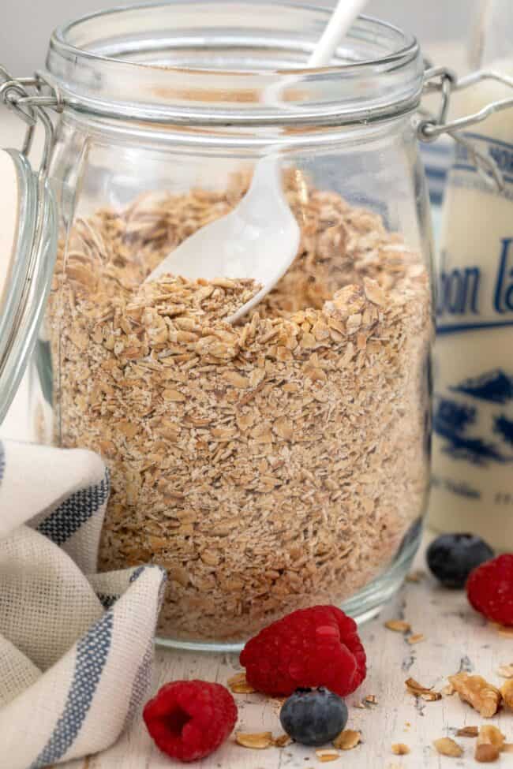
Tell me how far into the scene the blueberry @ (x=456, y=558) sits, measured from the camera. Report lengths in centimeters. It's roughly 48.6 cm from the lens.
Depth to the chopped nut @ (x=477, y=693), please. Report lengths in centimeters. 42.6 cm.
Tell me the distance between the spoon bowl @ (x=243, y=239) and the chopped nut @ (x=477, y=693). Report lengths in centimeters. Around 12.8 cm, point to point.
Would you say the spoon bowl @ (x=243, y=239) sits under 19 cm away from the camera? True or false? False.
